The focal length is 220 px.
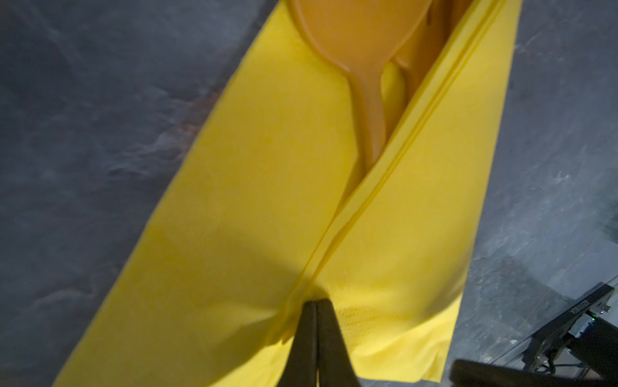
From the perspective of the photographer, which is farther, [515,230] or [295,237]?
[515,230]

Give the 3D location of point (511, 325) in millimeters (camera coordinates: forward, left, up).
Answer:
(217, -199, -127)

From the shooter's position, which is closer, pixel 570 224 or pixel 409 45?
pixel 409 45

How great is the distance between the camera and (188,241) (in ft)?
0.208

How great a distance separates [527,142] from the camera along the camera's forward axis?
119mm

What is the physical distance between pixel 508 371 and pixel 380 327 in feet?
0.152

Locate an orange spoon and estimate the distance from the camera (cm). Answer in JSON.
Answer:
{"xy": [361, 40], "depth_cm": 6.0}

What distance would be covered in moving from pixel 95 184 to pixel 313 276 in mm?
70

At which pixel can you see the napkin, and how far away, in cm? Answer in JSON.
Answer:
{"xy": [250, 201], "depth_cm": 6.6}

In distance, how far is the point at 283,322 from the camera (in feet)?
0.281

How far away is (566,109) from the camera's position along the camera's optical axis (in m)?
0.124

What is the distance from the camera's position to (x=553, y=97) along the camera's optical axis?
115 mm

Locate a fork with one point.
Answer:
(424, 56)

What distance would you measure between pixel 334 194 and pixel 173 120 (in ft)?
0.168

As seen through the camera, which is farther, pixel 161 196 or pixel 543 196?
pixel 543 196

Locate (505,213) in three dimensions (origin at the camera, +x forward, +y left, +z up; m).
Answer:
(0.137, -0.121, -0.014)

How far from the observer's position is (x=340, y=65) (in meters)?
0.061

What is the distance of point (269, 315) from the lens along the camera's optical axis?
8.2 cm

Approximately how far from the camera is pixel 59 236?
0.055 meters

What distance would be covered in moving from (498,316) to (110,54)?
288 millimetres
